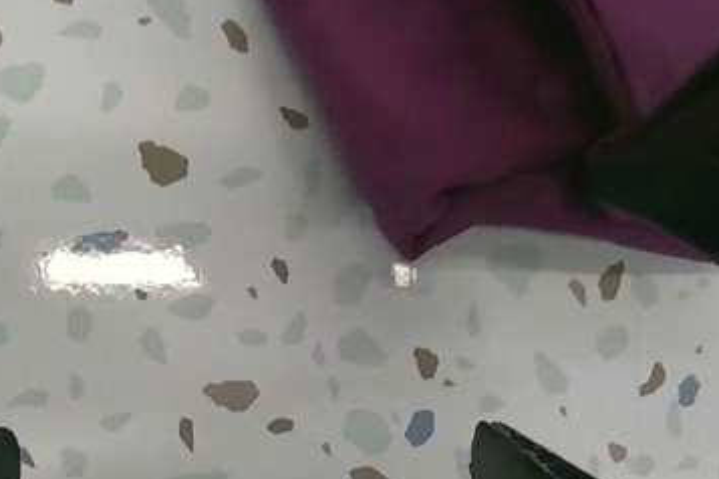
Query: What distance along the pointing axis separates the jaws from the purple cloth at x=452, y=7 (inches)?
Result: 8.1 inches in the pointing direction.
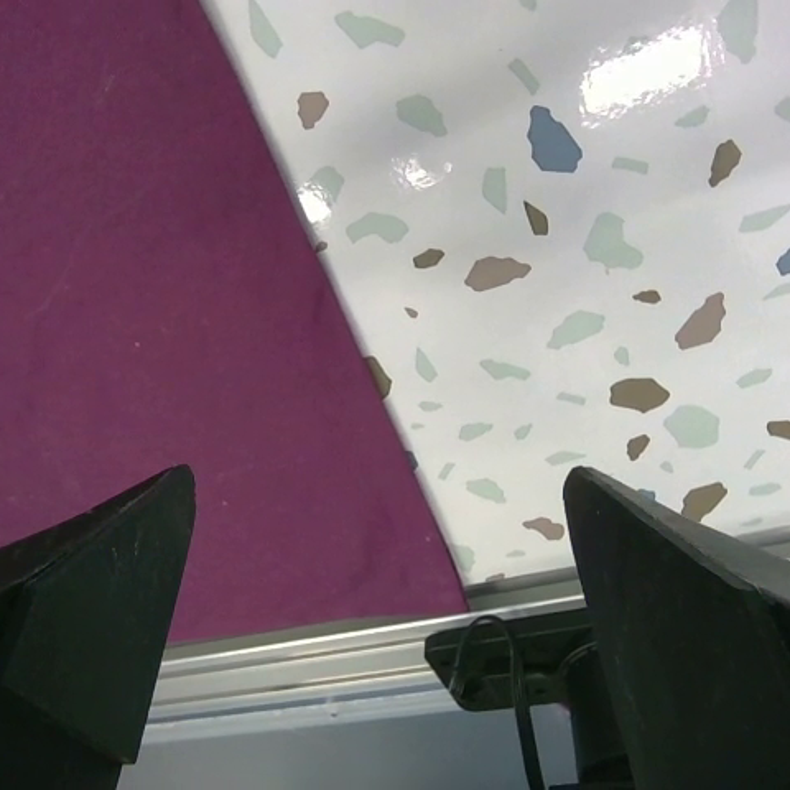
Query: What distance along the pointing axis separates the jaws from the purple cloth at x=92, y=305 (inches)?
Result: 3.8 inches in the pointing direction.
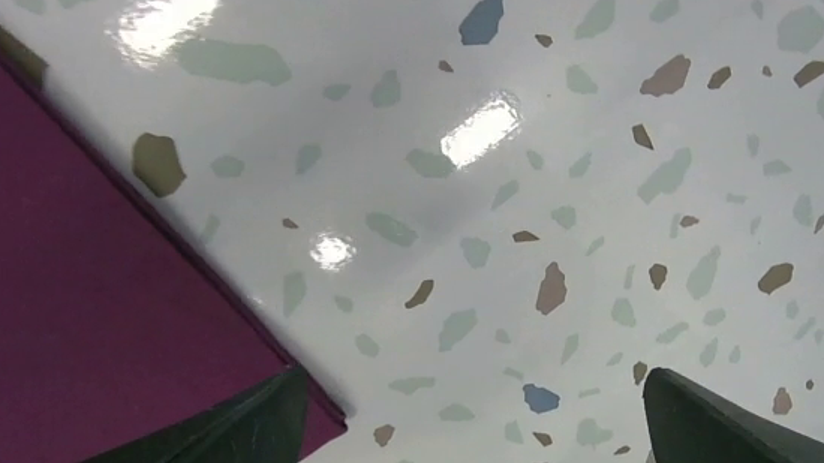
Query: What distance along the pointing axis separates the jaws from the purple cloth at x=117, y=334 (inches)?
Result: 1.5 inches in the pointing direction.
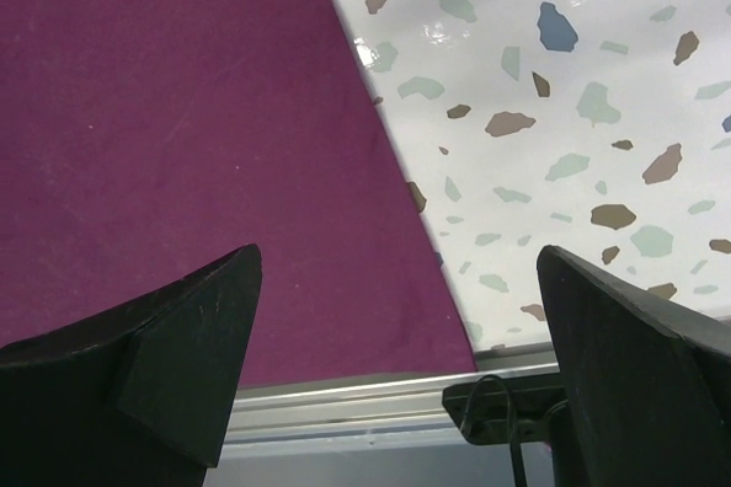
Query: What distance along the pointing axis separates the jaws from the purple cloth at x=190, y=118 (inches)?
Result: 3.7 inches in the pointing direction.
